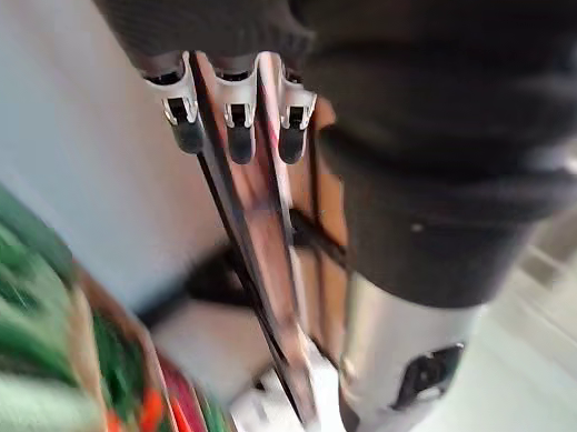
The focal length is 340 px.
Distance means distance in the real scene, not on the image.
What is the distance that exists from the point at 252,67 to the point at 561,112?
0.372ft

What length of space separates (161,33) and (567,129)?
0.08 metres

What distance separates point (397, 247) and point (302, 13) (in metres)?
0.05

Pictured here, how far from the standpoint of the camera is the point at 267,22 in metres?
0.07

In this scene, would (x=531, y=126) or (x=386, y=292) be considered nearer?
(x=531, y=126)

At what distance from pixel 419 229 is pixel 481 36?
0.102 feet

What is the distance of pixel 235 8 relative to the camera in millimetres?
68

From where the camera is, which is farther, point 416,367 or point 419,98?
point 416,367

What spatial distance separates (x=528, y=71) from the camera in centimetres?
4.8

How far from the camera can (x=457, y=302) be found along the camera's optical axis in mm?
70

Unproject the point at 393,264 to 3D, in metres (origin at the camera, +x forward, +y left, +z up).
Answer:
(0.070, -0.022, -0.010)

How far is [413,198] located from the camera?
2.37 inches

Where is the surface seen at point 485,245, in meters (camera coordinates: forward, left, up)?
(0.063, -0.036, -0.006)

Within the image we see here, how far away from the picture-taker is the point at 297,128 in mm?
186

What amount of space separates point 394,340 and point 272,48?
73 mm

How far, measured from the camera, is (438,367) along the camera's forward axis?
7.9cm

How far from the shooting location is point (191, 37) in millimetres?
79

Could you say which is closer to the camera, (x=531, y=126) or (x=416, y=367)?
(x=531, y=126)

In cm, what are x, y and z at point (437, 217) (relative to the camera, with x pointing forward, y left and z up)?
(6.2, -2.7, 0.0)

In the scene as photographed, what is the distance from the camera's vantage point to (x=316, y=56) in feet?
0.21
